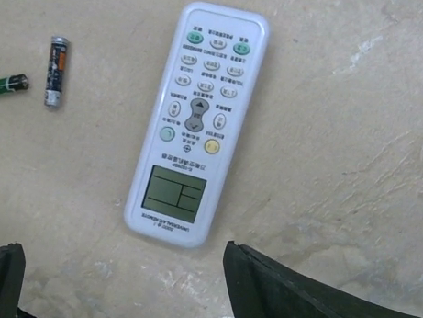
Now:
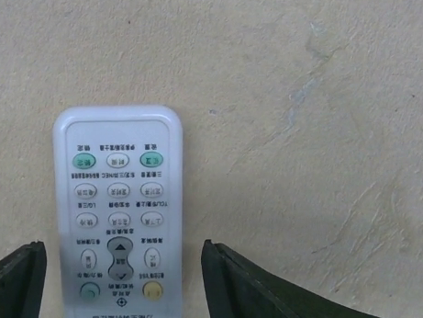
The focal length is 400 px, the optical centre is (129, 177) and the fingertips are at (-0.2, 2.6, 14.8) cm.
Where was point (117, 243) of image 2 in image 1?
[199, 101]
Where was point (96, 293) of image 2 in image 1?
[171, 136]
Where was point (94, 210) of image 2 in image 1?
[190, 74]
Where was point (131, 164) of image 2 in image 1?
[226, 49]
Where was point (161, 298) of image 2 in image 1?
[216, 154]
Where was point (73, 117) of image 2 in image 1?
[197, 6]
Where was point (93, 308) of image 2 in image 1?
[165, 147]
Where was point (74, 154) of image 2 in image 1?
[190, 31]
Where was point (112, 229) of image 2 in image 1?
[198, 92]
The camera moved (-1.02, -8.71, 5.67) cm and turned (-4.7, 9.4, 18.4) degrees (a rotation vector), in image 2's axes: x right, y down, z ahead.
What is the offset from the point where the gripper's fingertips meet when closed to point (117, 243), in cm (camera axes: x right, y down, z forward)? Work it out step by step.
Same point in image 1: (199, 101)
Lens distortion: small
Without the rotation = (199, 101) rotated by (4.7, -9.4, -18.4) degrees = (102, 60)
Disparity in y = 60 - 243 = -183 px
Pixels from centre = 60 - 177 = -117 px
Depth = (focal length * move down - pixels from centre * move ahead) / disparity = (400 * (-8.71) - (-117) * 5.67) / (-183) = (-3484 - (-663.39)) / (-183) = -2820.61 / (-183) = 15.4 cm
Right of the camera = (x - centre x) * depth / focal length = (117 - 129) * 15.4 / 400 = -0.5 cm
Down from the camera = (y - centre y) * depth / focal length = (243 - 177) * 15.4 / 400 = 2.5 cm
Offset = (right, down, depth) - fingertips = (-0.5, 2.5, 15.4) - (-0.2, 2.6, 14.8) = (-0.3, -0.1, 0.6) cm
If I closed now, would that point be between the fingertips? yes
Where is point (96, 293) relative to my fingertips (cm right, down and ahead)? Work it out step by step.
Same point in image 1: (171, 136)
Lens distortion: small
Without the rotation = (171, 136) rotated by (4.7, -9.4, -18.4) degrees = (86, 102)
Disparity in y = 102 - 293 = -191 px
Pixels from centre = 102 - 177 = -75 px
Depth = (focal length * move down - pixels from centre * move ahead) / disparity = (400 * (-8.71) - (-75) * 5.67) / (-191) = (-3484 - (-425.25)) / (-191) = -3058.75 / (-191) = 16.0 cm
Right of the camera = (x - centre x) * depth / focal length = (96 - 129) * 16.0 / 400 = -1.3 cm
Down from the camera = (y - centre y) * depth / focal length = (293 - 177) * 16.0 / 400 = 4.6 cm
Offset = (right, down, depth) - fingertips = (-1.3, 4.6, 16.0) - (-0.2, 2.6, 14.8) = (-1.1, 2.0, 1.2) cm
If I closed now, would that point be between the fingertips? no
